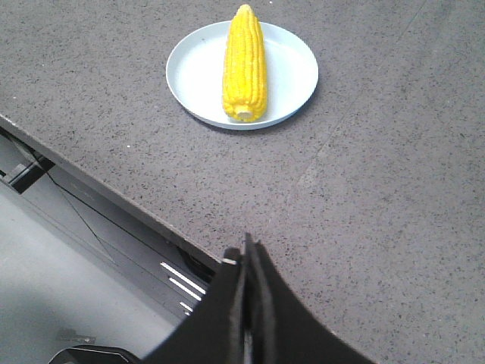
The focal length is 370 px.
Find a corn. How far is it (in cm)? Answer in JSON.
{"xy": [245, 89], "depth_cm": 39.8}
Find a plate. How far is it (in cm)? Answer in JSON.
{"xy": [195, 60], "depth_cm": 48.3}
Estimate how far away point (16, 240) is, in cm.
126.4
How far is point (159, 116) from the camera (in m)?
0.436
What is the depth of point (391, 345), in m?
0.303
